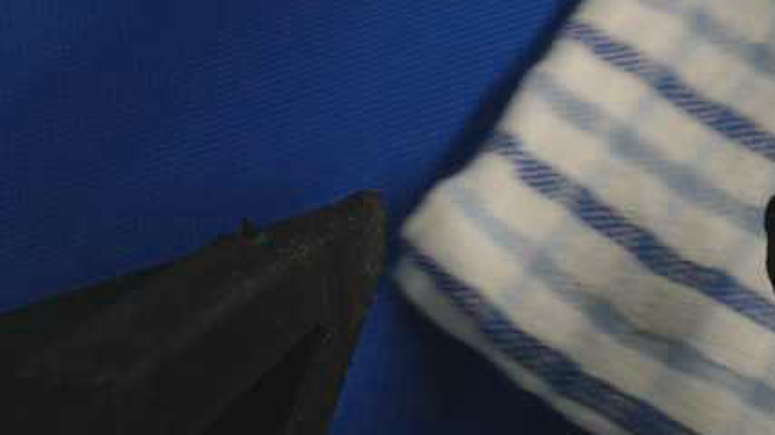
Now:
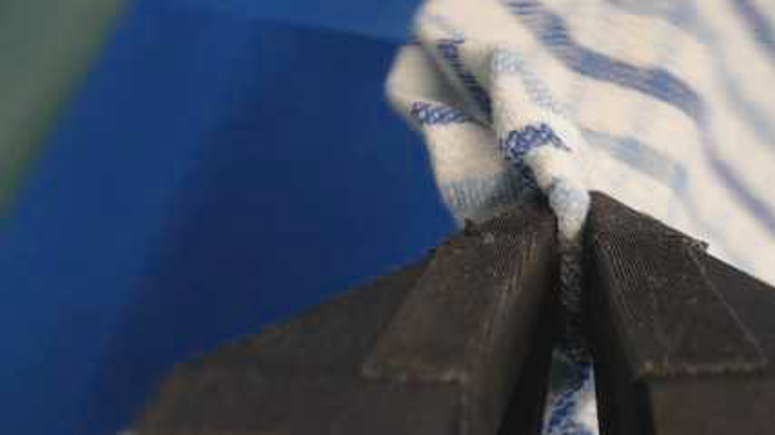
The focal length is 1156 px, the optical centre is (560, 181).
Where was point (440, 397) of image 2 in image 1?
on the gripper
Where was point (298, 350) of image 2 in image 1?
on the gripper
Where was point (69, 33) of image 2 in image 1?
out of view
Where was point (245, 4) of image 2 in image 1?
out of view
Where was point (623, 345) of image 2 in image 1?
on the gripper
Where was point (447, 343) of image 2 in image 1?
on the gripper
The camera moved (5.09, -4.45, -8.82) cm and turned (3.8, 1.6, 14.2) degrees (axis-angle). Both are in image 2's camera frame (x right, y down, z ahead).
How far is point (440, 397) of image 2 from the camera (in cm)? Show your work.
Match in image 1: it moves with the camera, so can't triangulate
Depth by eye ≈ 8.9 cm
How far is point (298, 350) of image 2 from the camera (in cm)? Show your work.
Match in image 1: it moves with the camera, so can't triangulate
Depth by eye ≈ 9.8 cm
